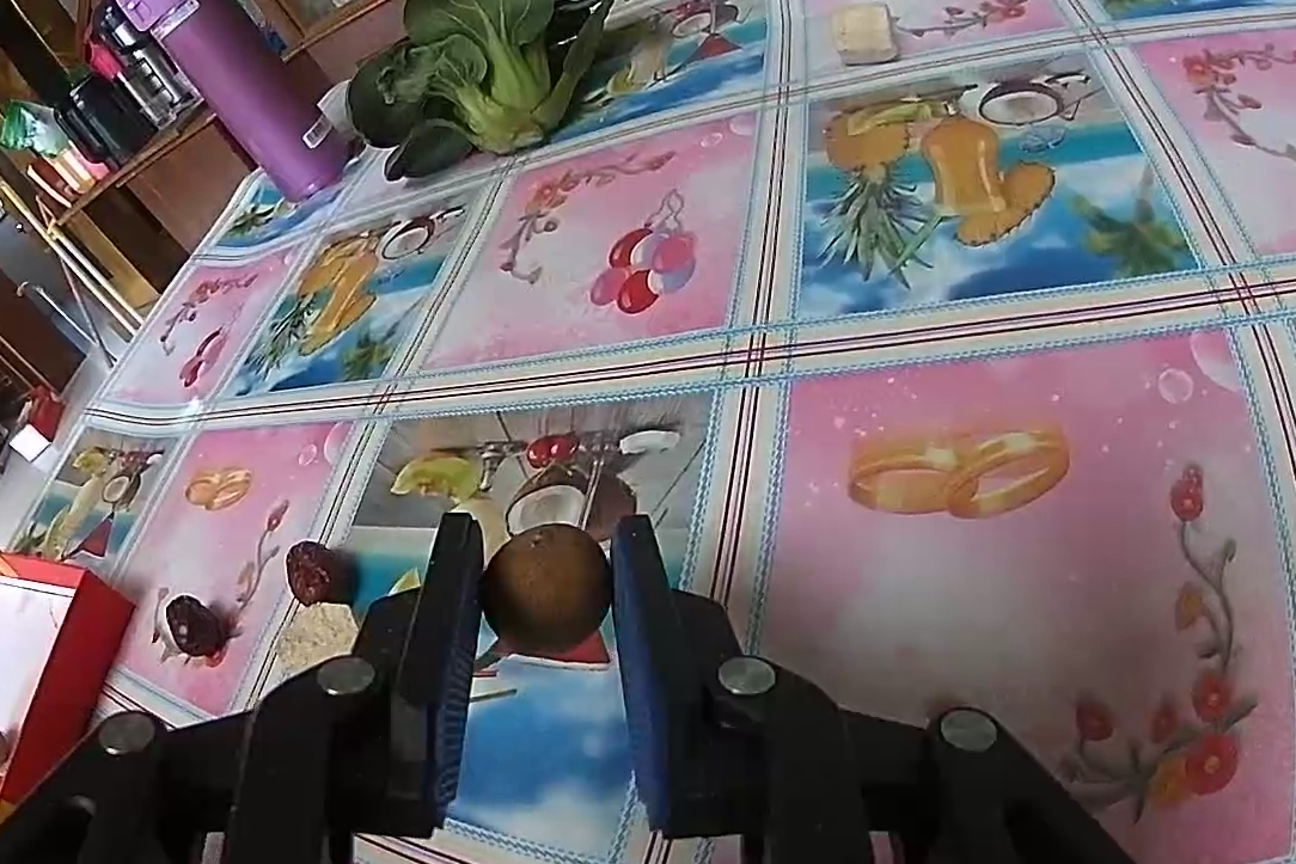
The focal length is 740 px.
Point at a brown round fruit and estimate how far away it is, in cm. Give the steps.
Pixel: (543, 584)
Edges: (493, 629), (600, 548)
Size in pixels = √((600 − 493)² + (629 − 548)²) = 134 px
Actual size ≈ 2.2 cm
Distance from the camera = focal length × actual size / size in pixels = 740 × 2.2 / 134 = 12.1 cm
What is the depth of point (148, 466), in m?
0.36
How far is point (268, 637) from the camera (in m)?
0.22
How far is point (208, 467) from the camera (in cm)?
32.0
